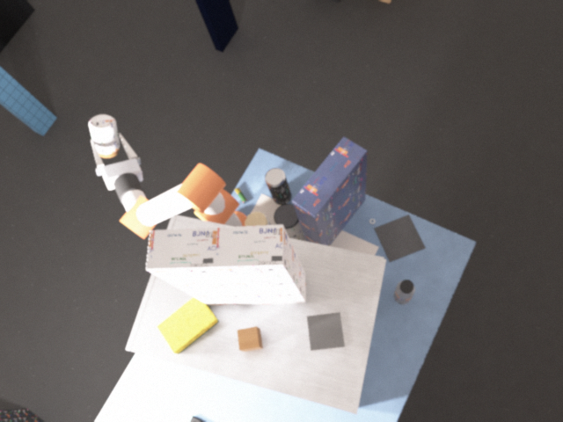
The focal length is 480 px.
camera range to the jar at [105, 135] = 131.7 cm.
the box at [229, 264] depth value = 64.0 cm.
sensor-to-pixel [204, 418] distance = 115.0 cm.
the tile at [399, 238] camera range = 122.8 cm.
farther one between the cube at [250, 338] and pixel [328, 230] = Pixel [328, 230].
distance between the cube at [250, 338] and pixel [281, 301] = 8.9 cm.
less depth (pixel [539, 213] vs pixel [411, 223]) = Pixel [411, 223].
